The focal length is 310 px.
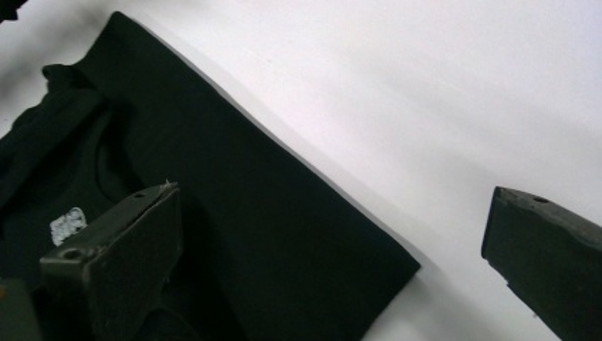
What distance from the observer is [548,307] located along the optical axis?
72 millimetres

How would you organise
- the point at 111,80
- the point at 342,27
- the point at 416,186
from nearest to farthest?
the point at 416,186
the point at 342,27
the point at 111,80

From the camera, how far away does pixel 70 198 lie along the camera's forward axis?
225 millimetres

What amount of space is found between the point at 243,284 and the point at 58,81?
251 millimetres

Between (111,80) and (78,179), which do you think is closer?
(78,179)

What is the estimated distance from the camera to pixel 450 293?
13.9 centimetres

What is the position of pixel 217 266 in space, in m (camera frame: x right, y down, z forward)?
(-0.047, 0.054, 0.175)

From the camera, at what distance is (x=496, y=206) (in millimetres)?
87

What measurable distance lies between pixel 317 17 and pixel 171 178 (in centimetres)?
16.1

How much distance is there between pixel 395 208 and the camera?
16.2 centimetres

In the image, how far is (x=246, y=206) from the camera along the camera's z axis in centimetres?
18.4

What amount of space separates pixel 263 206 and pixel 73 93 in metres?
0.19

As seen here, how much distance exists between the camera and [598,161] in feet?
0.46

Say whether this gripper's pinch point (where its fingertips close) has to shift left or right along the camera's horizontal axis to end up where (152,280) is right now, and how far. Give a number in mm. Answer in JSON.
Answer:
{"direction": "left", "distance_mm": 44}

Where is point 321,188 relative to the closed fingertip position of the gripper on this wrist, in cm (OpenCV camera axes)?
(0.3, 0.3, 6.1)

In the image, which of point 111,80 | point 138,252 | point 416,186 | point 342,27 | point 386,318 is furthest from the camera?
point 111,80

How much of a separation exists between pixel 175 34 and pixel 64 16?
8.13 inches

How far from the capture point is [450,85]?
17.9 centimetres

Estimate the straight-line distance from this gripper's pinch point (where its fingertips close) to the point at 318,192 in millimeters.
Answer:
61

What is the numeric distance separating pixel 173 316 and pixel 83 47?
0.32 m

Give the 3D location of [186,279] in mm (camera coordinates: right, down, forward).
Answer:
(-65, 63, 177)

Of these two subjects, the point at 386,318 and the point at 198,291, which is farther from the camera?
the point at 198,291

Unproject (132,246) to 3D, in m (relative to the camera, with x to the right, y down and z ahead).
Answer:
(-0.036, 0.016, 0.065)

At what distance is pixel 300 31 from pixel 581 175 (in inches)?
7.60

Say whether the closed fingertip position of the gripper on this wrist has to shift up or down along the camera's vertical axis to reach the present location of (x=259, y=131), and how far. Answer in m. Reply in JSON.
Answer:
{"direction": "up", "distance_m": 0.032}

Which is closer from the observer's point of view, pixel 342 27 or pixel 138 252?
pixel 138 252

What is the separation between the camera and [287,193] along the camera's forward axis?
0.18 m
